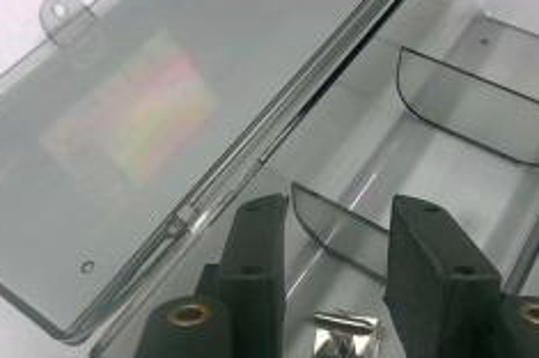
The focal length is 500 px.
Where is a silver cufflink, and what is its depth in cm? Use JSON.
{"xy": [347, 333], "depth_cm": 12.0}
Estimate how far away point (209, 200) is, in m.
0.101
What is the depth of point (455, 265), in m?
0.079
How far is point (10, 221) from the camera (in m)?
0.156
